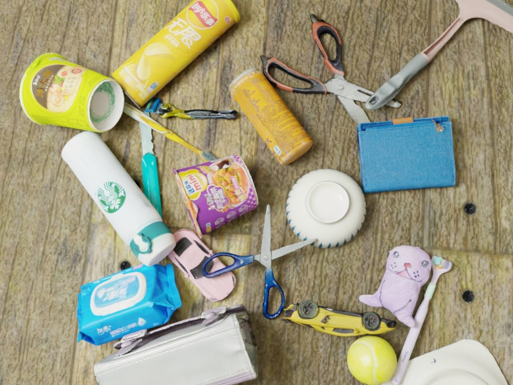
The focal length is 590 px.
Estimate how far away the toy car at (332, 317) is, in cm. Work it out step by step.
Opposite edges: (284, 310), (394, 330)
Physical size across the view: about 15.4 cm
Size in the image = sqrt((394 - 284)^2 + (330 - 310)^2) = 112 px
Distance from the camera = focal length * physical size / size in the image = 590 * 15.4 / 112 = 81.1 cm
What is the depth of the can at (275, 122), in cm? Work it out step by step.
Opposite edges: (239, 74), (300, 156)
Physical size across the view: about 15.3 cm
Size in the image = sqrt((300 - 239)^2 + (156 - 74)^2) = 102 px
Distance from the camera = focal length * physical size / size in the image = 590 * 15.3 / 102 = 88.5 cm
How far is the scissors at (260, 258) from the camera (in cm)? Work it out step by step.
Opposite edges: (203, 260), (281, 312)
Physical size across the view: about 13.2 cm
Size in the image = sqrt((281 - 203)^2 + (312 - 260)^2) = 94 px
Distance from the camera = focal length * physical size / size in the image = 590 * 13.2 / 94 = 82.9 cm
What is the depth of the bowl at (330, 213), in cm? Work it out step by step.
Opposite edges: (285, 208), (365, 208)
Physical size across the view: about 11.5 cm
Size in the image = 365 - 285 = 80 px
Distance from the camera = focal length * physical size / size in the image = 590 * 11.5 / 80 = 84.8 cm
